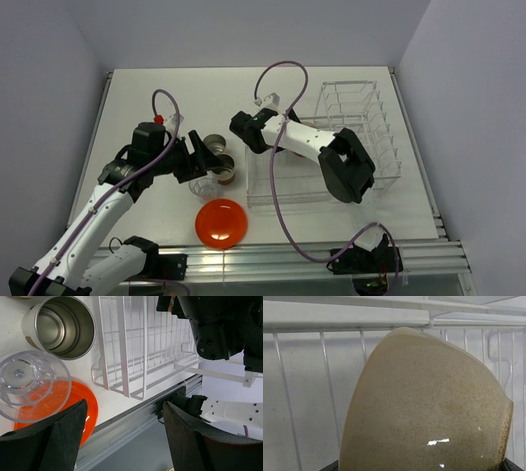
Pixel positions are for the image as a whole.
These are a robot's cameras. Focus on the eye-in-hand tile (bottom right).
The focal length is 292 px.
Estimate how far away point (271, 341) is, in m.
0.188
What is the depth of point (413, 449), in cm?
11.3
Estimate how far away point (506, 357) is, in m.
0.388
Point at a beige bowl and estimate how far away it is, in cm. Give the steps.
Location: (421, 443)
Endpoints: (345, 422), (504, 456)
Size in the image = sqrt((504 - 345)^2 + (456 - 422)^2) = 163 px
Real size: about 6.9 cm
Distance = focal length * real size / size in the image = 292 * 6.9 / 163 = 12.4 cm
